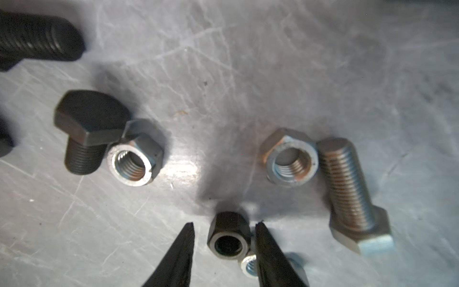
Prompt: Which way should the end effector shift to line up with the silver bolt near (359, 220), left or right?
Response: Right.

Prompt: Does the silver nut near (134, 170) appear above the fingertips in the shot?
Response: Yes.

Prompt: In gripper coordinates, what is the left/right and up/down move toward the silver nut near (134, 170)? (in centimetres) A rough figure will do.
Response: Left 5 cm / up 3 cm.

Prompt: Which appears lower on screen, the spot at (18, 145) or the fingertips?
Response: The fingertips.

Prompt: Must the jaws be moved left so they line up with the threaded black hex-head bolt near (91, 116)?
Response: Yes.

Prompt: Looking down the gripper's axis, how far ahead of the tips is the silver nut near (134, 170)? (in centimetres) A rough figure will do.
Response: Approximately 1 cm.

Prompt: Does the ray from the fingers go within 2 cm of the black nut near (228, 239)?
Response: Yes.

